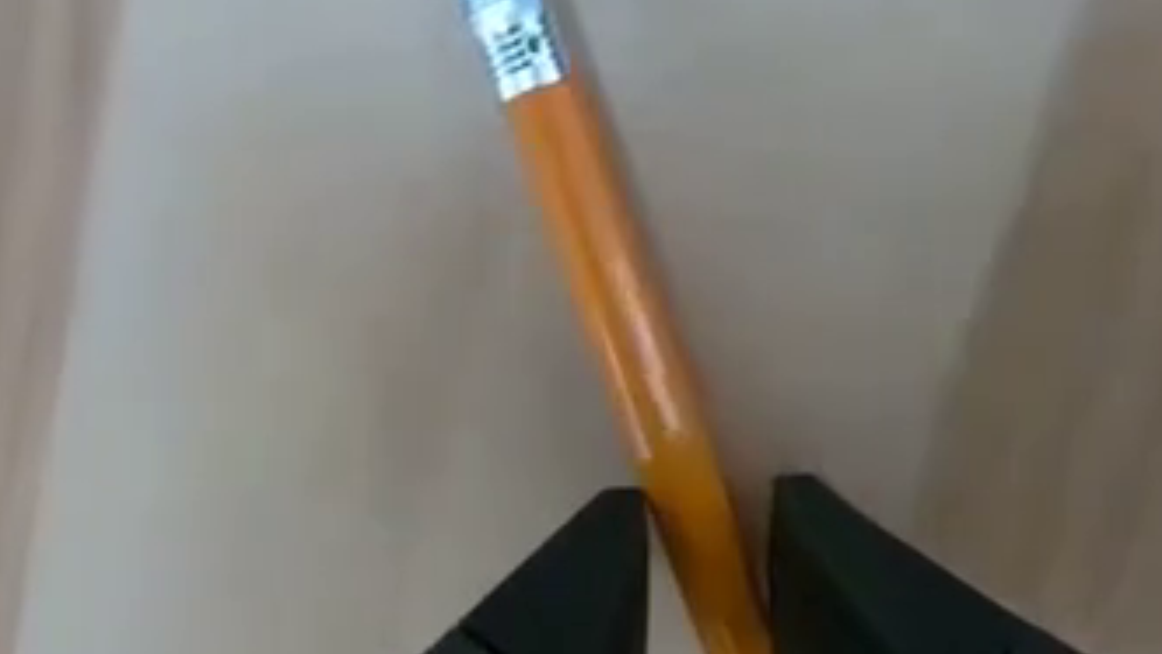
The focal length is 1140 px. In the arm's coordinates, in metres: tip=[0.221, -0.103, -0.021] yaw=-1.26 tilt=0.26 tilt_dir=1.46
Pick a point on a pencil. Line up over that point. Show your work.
Pencil: at (547, 103)
Going straight down, the gripper lands at: (711, 540)
Offset right in the image ≈ -0.012 m
Offset up in the image ≈ 0.042 m
Image right, in the arm's axes = (cos(yaw), sin(yaw)) = (cos(-1.26), sin(-1.26)) = (0.306, -0.952)
Image up, in the arm's axes = (-sin(yaw), cos(yaw)) = (0.952, 0.306)
Move = offset right × image right + offset up × image up = -0.012 × (0.306, -0.952) + 0.042 × (0.952, 0.306) = (0.036, 0.024) m
Goal = tip + move = (0.221, -0.103) + (0.036, 0.024) = (0.257, -0.079) m
Length of the move = √(0.036² + 0.024²) = 0.043 m
Lined up before moving (within 0.02 m)? 0.043 ≥ 0.02, so no
